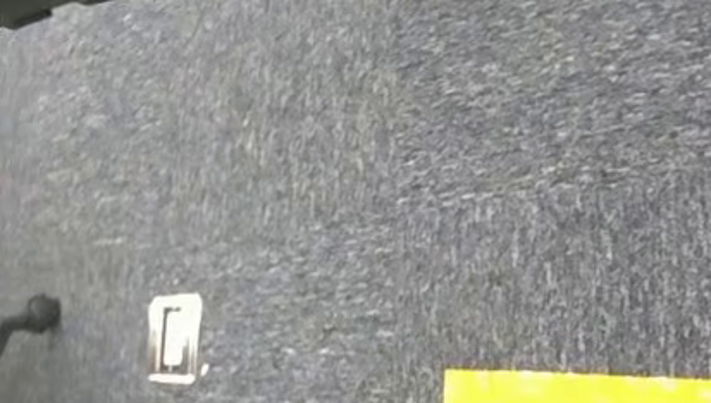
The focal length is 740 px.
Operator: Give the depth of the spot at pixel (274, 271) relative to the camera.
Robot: Depth: 1.06 m.
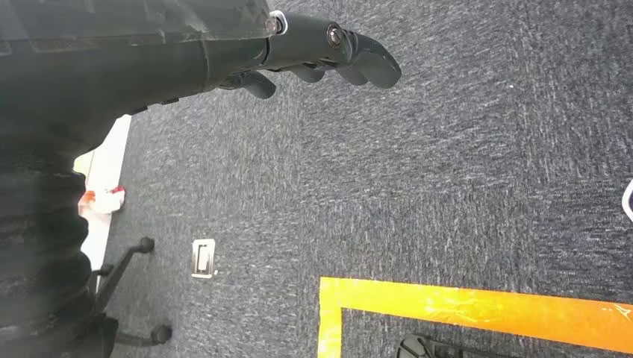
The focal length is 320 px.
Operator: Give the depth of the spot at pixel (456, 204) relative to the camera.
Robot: Depth: 0.60 m.
